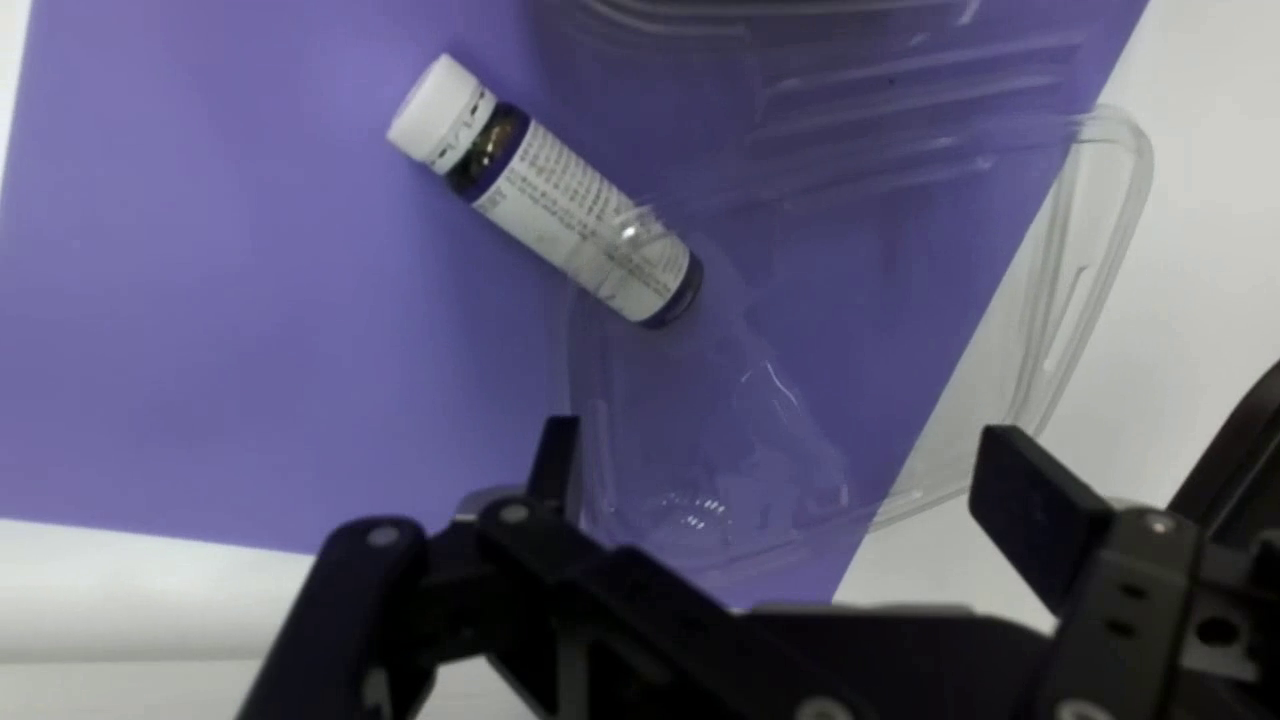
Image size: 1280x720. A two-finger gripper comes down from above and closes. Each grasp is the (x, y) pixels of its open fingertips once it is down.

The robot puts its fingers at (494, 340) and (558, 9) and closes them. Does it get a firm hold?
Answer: Yes

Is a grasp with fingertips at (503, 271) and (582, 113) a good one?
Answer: Yes

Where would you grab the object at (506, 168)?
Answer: [[496, 276], [609, 124]]

